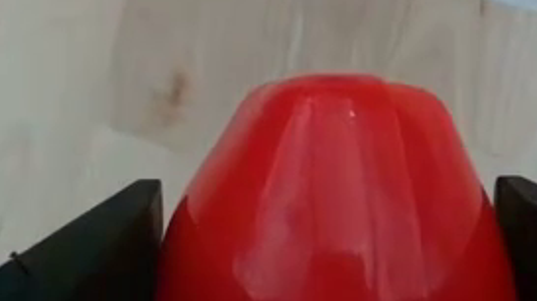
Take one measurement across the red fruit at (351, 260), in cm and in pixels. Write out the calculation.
Real size ≈ 4.8 cm
Opposite edges: (162, 260), (506, 260)
Size in pixels = 506 - 162 = 344 px
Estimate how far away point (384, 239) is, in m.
0.080
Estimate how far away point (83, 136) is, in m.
0.233
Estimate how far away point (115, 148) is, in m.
0.232
